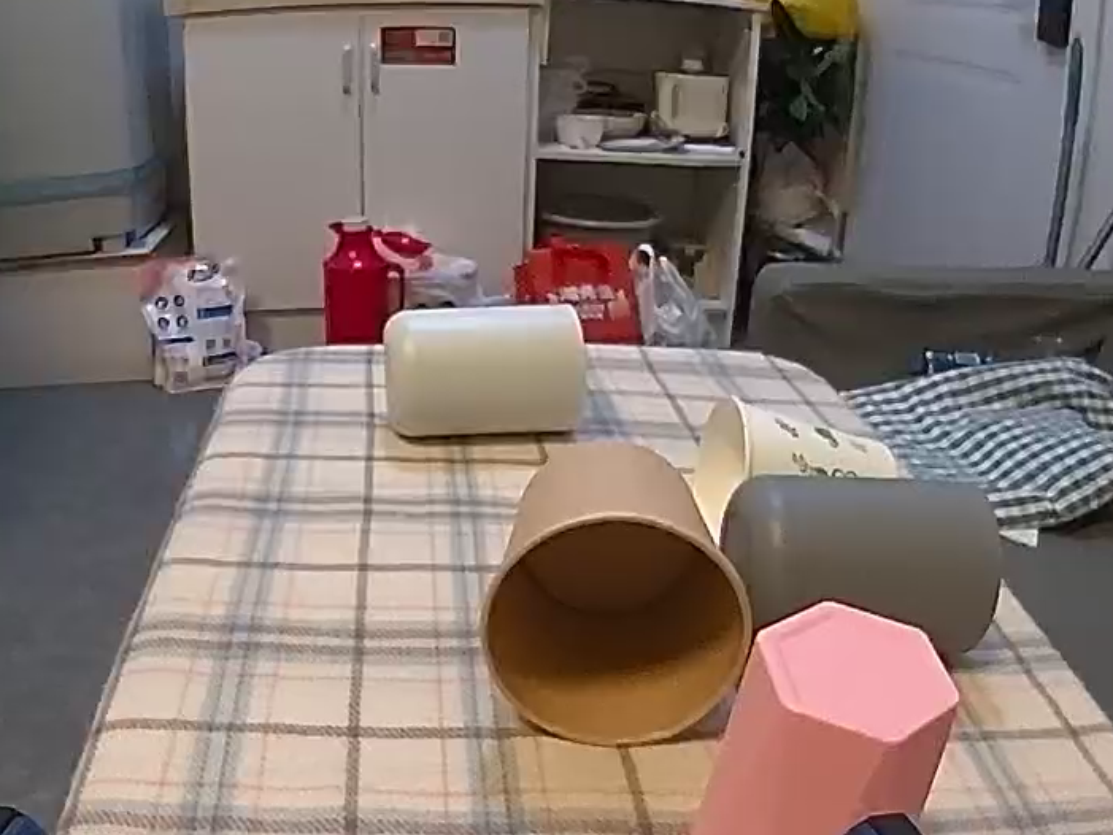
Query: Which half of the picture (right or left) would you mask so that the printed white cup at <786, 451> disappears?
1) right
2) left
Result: 1)
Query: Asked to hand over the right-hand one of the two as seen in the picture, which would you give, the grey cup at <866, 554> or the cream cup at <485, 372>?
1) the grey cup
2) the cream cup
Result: 1)
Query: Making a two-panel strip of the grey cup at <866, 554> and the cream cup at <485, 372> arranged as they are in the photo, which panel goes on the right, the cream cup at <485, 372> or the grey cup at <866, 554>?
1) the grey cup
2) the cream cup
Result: 1)
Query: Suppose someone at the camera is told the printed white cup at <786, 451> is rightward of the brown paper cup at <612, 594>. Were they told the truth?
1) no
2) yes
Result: 2)
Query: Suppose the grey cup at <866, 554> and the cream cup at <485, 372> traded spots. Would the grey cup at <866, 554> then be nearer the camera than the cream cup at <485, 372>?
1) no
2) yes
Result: 1)
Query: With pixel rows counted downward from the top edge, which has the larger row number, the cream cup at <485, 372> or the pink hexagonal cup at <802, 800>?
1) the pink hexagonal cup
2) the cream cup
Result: 1)
